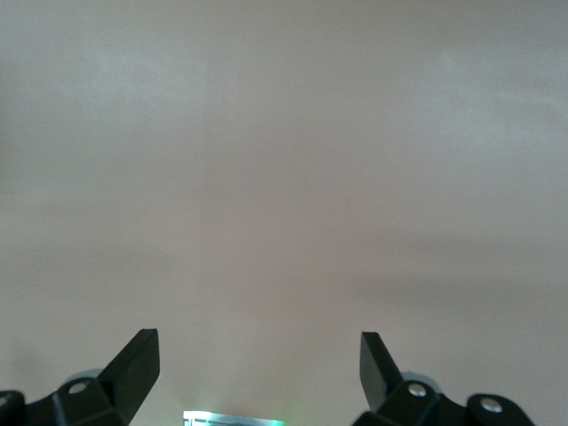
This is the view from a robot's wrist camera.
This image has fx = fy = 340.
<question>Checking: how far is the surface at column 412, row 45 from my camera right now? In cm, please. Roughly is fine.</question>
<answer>Around 52 cm.</answer>
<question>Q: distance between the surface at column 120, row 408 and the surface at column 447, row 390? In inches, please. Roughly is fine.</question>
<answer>The distance is about 27 in.</answer>
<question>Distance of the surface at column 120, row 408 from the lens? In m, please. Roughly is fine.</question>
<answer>It's 0.12 m away.</answer>
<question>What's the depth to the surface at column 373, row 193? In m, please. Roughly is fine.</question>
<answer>0.57 m from the camera.</answer>
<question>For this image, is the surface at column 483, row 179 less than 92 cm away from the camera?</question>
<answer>Yep.</answer>
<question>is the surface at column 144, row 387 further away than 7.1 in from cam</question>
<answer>Nope.</answer>
